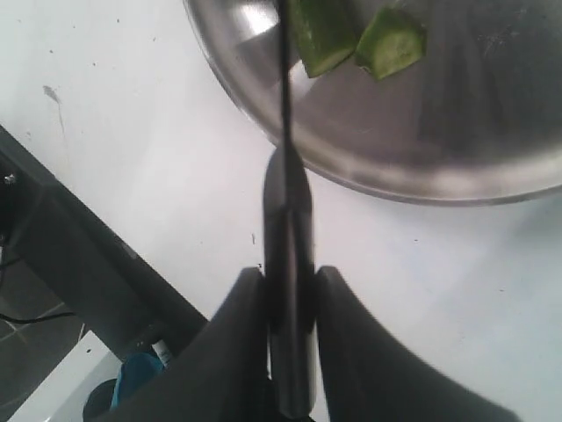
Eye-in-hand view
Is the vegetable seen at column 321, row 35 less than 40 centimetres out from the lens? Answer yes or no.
yes
